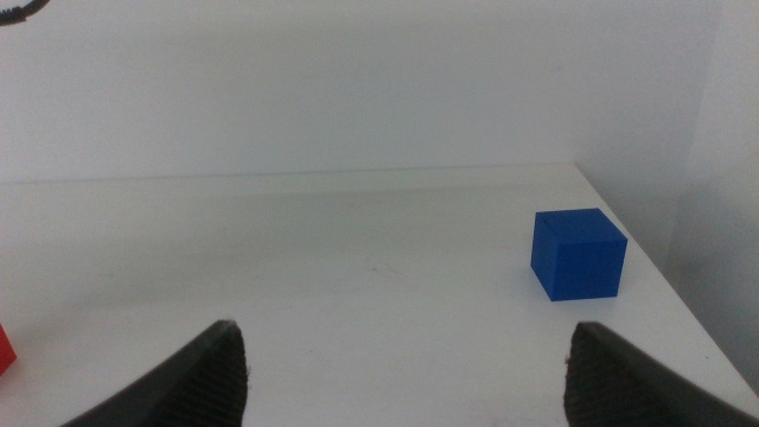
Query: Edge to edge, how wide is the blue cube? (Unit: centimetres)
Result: 7.0 cm
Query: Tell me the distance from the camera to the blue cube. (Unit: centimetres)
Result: 37.6 cm
